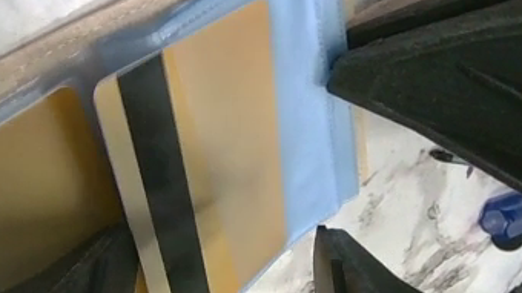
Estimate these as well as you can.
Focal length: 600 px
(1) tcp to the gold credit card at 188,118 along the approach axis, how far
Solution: 2.0 centimeters
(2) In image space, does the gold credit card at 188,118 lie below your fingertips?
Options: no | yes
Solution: no
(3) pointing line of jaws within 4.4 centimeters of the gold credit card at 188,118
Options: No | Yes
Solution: Yes
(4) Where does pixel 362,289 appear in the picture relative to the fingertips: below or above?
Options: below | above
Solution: below
